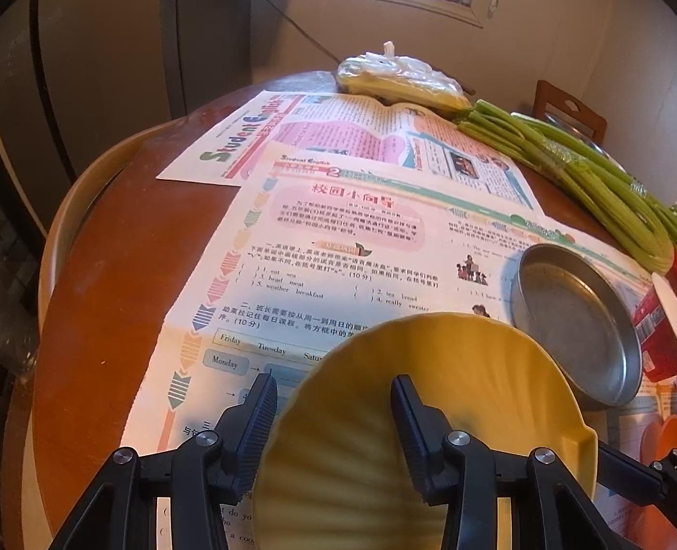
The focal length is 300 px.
(1) Quick one: depth of the plastic bag at pixel <400, 79>? No need to be exact.
Solution: About 360 mm.
(2) Depth of the round wooden table at pixel <117, 288> from the viewer? No need to be exact.
Solution: About 148 mm.
(3) Where in the image can you see a yellow shell-shaped bowl?
Solution: <439, 385>
